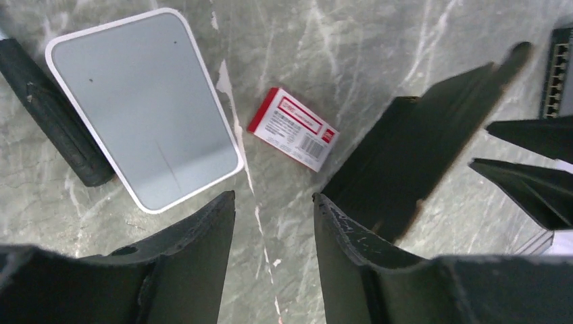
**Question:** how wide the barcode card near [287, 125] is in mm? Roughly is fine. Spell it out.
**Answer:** Thirty-seven millimetres.

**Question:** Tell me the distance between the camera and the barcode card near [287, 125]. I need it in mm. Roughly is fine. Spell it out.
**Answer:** Two hundred fifteen millimetres.

